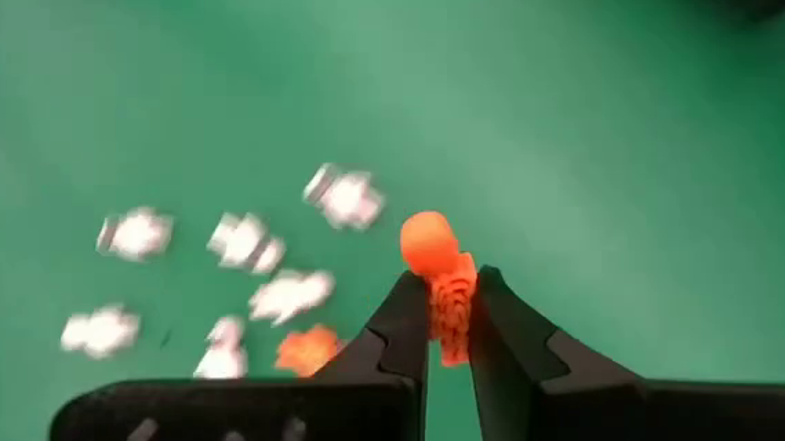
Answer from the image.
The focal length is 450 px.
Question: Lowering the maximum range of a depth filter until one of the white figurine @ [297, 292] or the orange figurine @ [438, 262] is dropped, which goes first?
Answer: the white figurine

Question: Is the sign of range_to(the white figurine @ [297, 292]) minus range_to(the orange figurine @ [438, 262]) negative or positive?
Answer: positive

